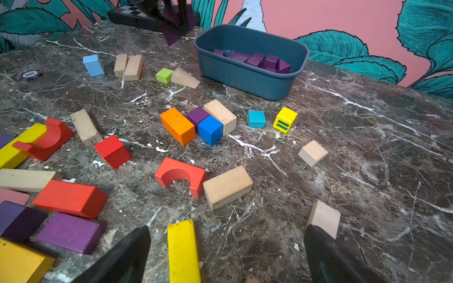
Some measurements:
(1) Someone faces the lens and wants the yellow block near [183, 252]. Starting from the cube near [112, 150], which way should they reach, their right or left?
Solution: left
(2) If you stuck a marker halfway between the cube near [112, 150] and the yellow block near [183, 252], which side of the marker would the yellow block near [183, 252] be on, right or left?
Solution: right
(3) If your eyes travel up the frame, which of the yellow block near [183, 252] or the cube near [112, 150] is the final one they meet?
Solution: the cube
